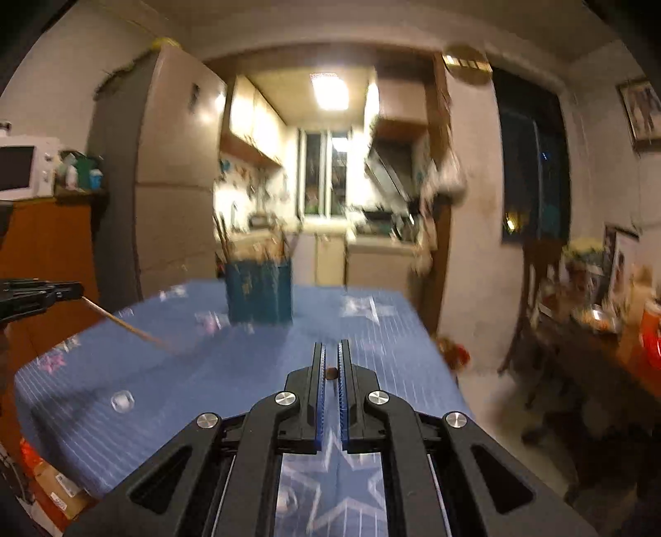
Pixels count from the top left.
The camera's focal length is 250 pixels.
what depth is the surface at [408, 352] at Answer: 42 centimeters
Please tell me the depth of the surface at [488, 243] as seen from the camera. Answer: 129 centimeters
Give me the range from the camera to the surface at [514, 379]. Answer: 133 centimeters
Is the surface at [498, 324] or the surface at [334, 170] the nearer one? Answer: the surface at [498, 324]
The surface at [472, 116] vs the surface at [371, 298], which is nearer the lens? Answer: the surface at [371, 298]
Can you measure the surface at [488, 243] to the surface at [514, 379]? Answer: 97 centimeters
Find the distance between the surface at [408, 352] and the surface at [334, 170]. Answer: 344 centimeters
